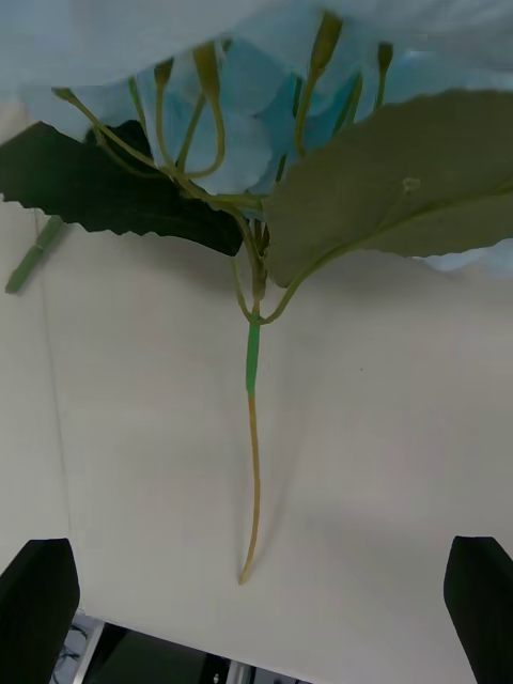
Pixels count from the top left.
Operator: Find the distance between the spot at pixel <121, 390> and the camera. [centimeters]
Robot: 21.1 cm
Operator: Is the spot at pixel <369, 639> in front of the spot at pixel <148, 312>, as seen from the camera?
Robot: No
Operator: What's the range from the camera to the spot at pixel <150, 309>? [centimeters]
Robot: 19.2 cm
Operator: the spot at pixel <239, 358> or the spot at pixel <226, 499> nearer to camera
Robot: The spot at pixel <239, 358>
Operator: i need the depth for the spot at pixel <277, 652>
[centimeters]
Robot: 24.9 cm
